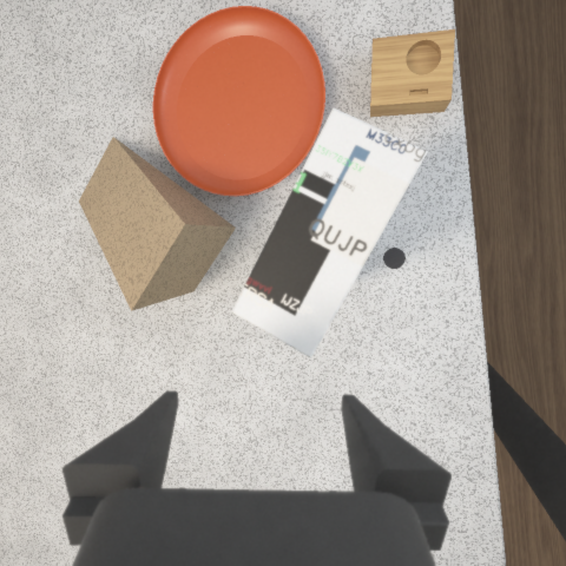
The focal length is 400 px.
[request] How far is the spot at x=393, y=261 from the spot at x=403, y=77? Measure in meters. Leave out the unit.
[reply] 0.16
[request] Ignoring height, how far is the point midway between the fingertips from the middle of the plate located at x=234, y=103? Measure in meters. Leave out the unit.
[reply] 0.21
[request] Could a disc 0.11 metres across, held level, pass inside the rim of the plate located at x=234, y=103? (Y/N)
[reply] Y.
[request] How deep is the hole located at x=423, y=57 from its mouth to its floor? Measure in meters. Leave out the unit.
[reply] 0.01
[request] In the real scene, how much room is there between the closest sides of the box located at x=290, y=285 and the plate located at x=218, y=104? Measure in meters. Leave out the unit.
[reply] 0.06
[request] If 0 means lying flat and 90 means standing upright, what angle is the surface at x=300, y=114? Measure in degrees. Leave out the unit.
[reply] 0
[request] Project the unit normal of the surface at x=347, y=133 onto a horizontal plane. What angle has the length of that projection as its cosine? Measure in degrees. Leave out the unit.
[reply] 90
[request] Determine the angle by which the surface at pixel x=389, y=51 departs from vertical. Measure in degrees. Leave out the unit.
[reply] 90
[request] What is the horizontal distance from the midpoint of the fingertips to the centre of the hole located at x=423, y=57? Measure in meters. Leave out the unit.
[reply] 0.22
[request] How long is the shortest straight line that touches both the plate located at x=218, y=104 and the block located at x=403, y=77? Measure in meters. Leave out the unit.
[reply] 0.04
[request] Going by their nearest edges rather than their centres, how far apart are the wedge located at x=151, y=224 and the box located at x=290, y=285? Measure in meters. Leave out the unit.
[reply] 0.10
